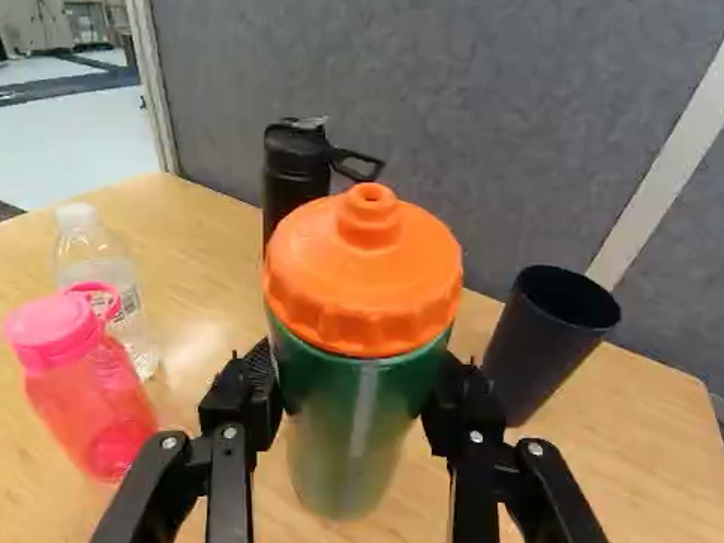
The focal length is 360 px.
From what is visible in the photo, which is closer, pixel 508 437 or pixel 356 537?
pixel 356 537

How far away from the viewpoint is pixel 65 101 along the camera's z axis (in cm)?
349.6

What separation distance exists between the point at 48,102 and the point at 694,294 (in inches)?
191.16

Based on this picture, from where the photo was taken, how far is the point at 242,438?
4.60 inches

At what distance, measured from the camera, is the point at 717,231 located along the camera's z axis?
432 millimetres

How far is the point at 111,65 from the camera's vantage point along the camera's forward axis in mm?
4864

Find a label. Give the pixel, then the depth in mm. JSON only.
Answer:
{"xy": [131, 302], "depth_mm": 323}

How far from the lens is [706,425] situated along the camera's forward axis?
0.43 meters

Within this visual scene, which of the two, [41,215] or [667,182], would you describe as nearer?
[667,182]

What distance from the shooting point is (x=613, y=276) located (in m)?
0.51

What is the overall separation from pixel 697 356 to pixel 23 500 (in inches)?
31.38

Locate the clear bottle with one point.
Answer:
(89, 258)

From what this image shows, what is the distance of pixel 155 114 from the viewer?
0.73 m

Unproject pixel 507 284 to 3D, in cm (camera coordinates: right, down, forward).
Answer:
(23.4, 2.1, 58.5)

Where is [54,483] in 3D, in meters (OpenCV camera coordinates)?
(-0.264, 0.182, 0.288)

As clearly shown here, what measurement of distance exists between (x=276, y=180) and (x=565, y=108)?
1.175 ft

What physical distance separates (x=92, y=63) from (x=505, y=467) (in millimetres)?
6761

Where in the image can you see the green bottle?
(354,426)

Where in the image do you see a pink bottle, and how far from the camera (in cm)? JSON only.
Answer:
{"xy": [86, 389], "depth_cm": 23.7}

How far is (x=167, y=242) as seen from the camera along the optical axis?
1.935ft

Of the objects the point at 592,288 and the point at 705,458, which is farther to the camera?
the point at 705,458
